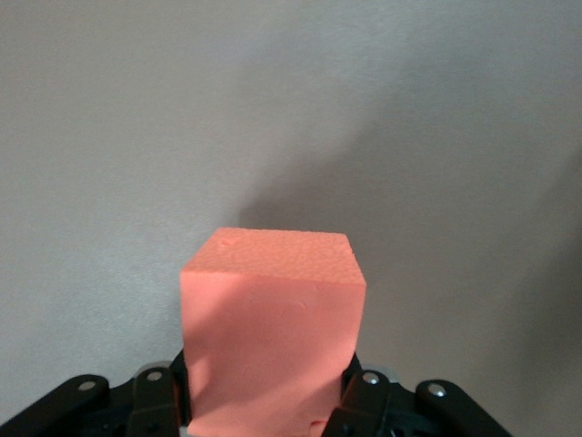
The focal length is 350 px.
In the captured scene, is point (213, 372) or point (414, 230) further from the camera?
point (414, 230)

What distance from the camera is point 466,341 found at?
213 millimetres

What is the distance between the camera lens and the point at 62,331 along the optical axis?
0.200 metres

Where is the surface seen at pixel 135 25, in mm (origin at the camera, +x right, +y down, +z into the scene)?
(-81, -100, 178)

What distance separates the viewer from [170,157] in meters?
0.189

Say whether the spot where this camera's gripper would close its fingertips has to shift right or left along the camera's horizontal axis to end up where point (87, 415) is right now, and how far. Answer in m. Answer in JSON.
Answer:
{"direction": "left", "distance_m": 0.049}

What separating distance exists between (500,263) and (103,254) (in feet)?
0.750

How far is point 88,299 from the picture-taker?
0.198m

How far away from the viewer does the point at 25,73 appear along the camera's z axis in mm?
179

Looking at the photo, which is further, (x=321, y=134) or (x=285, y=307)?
(x=321, y=134)

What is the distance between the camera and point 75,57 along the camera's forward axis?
179 mm

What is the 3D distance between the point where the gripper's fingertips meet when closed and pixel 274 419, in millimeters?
44

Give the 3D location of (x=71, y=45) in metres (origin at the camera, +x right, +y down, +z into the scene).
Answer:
(-0.113, -0.090, 0.178)

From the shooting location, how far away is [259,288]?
0.354 feet

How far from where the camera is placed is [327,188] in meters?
0.195

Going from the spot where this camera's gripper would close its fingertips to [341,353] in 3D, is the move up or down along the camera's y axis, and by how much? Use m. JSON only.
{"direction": "up", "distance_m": 0.019}

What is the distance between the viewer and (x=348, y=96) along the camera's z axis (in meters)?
0.189

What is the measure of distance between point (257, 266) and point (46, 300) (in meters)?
0.155

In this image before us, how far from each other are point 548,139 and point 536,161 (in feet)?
0.044

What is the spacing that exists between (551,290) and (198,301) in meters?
0.212

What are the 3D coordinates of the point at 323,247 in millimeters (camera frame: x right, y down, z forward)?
(12, 10, 140)

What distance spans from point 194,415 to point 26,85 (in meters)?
0.182

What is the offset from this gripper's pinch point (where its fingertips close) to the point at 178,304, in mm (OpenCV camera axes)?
(-55, -15, 36)

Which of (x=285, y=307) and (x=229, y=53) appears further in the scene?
(x=229, y=53)

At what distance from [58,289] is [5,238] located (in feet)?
0.128
